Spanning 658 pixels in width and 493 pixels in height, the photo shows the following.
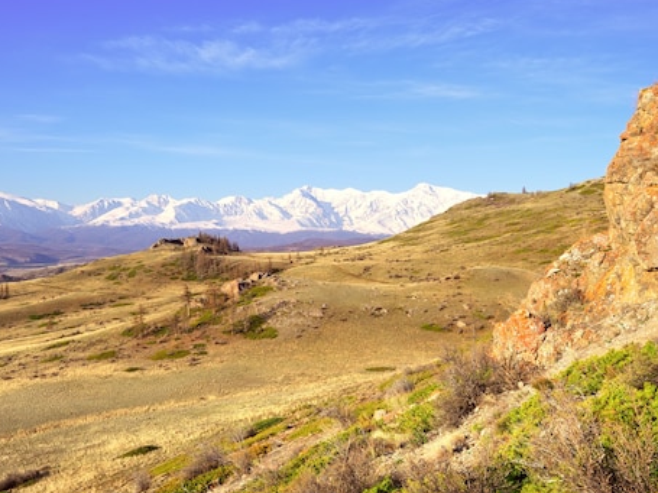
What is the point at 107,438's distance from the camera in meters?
34.3

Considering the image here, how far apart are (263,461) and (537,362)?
11059mm

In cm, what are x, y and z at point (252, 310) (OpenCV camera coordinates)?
(-1163, 967, 7538)

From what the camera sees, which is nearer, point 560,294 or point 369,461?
point 369,461

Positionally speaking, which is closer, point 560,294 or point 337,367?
point 560,294

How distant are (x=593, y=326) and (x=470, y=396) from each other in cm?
488

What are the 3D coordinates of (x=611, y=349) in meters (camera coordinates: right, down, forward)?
(7.45, 2.72, 13.20)

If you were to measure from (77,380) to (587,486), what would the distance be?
59607mm

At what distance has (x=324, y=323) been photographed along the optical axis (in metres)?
68.9

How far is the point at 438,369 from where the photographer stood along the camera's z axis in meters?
27.0

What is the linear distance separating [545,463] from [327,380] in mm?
40622

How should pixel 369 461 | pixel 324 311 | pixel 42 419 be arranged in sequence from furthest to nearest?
pixel 324 311
pixel 42 419
pixel 369 461

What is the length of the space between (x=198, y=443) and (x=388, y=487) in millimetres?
22531

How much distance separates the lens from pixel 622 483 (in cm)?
707

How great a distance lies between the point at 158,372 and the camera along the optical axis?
58.1 metres

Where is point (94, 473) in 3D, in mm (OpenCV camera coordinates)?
(-12607, 12224, 26774)

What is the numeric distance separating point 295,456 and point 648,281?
13806 millimetres

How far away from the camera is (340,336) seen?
65134 millimetres

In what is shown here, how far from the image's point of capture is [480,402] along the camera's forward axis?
14819mm

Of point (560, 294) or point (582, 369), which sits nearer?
point (582, 369)

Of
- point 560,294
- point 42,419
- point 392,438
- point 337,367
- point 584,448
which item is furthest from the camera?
point 337,367

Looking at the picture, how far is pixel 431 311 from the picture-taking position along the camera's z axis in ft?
230

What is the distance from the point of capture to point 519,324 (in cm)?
1855
